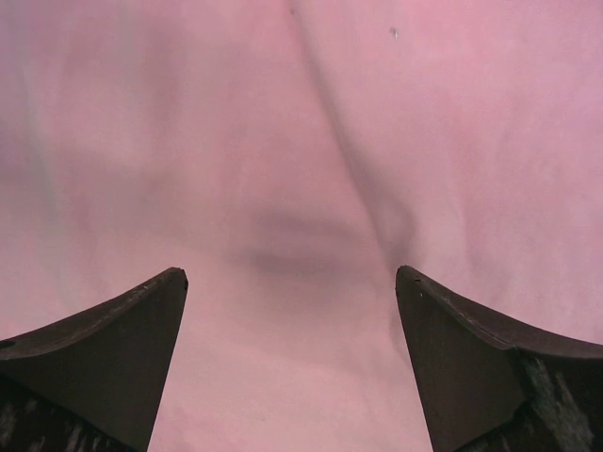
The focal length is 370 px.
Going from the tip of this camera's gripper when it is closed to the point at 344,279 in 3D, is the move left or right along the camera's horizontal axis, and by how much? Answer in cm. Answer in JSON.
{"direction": "right", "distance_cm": 2.8}

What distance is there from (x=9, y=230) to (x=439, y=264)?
0.235 metres

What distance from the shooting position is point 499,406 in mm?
71

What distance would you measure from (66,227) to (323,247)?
5.56 inches

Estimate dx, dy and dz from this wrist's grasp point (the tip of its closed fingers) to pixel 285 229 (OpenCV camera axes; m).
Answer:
(-0.004, -0.019, 0.042)

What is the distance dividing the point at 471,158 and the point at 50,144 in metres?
0.209

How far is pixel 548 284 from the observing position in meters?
0.189

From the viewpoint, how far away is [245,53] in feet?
0.543

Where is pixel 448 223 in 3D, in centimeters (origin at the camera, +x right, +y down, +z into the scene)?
(7.1, -0.2, 18.2)

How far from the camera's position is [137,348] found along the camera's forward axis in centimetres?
10.6

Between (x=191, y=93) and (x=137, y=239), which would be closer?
(x=191, y=93)

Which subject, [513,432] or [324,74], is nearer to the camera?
[513,432]

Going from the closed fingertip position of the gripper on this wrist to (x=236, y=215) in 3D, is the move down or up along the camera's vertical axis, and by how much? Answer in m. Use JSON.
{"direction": "up", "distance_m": 0.026}

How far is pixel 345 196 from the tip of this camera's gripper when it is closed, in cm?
5.6

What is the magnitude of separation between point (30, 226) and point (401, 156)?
0.665 ft

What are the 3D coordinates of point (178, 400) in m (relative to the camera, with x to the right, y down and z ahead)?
(-0.080, 0.110, 0.235)

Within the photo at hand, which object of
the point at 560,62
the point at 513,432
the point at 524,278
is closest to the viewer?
the point at 513,432

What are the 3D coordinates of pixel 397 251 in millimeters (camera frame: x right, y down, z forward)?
(48, 12, 189)

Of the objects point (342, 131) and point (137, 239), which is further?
point (137, 239)

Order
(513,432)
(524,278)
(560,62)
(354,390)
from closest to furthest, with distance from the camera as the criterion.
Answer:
(513,432) → (560,62) → (524,278) → (354,390)

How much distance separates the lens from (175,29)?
0.541 ft

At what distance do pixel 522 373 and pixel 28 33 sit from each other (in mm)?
229

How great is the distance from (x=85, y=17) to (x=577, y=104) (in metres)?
0.224

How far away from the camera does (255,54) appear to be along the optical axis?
0.165m

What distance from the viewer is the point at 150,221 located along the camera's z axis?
0.196m

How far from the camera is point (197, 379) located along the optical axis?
228 mm

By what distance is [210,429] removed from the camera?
0.240 meters
